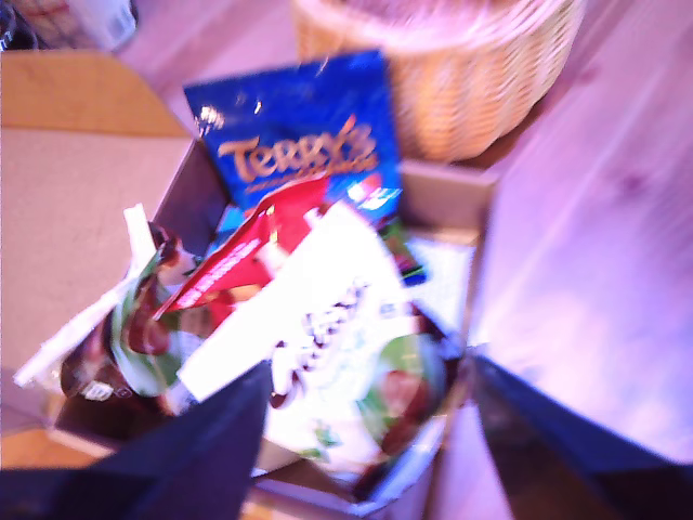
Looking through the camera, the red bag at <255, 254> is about 27.6 centimeters away.
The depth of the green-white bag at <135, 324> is 25.8 centimeters.
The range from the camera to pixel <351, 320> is 25.1 centimeters.
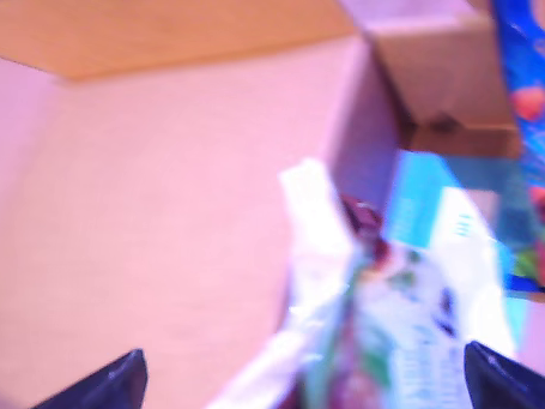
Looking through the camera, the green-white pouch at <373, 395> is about 15.3 centimeters away.
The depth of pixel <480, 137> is 24.0 centimeters.
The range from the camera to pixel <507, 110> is 22.7 centimeters.
